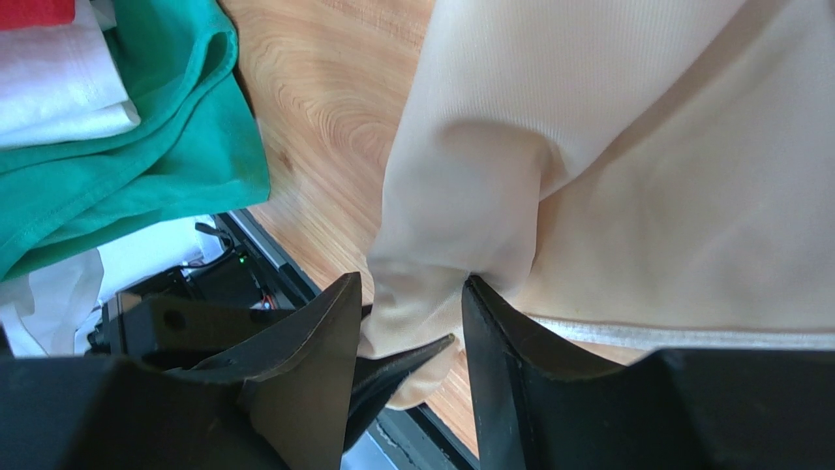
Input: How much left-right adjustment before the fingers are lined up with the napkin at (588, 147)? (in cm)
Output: Right by 4.4 cm
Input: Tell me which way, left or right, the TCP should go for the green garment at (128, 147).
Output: Left
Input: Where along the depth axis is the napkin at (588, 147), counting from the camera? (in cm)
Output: About 10.2 cm
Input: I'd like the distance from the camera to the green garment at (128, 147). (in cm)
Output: About 27.3 cm
